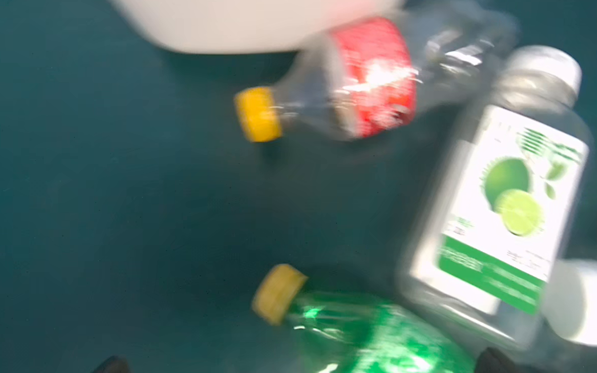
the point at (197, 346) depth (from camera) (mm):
215
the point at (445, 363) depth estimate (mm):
170
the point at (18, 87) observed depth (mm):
253
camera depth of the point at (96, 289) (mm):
225
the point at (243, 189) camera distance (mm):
230
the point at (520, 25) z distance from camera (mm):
240
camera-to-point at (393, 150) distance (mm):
229
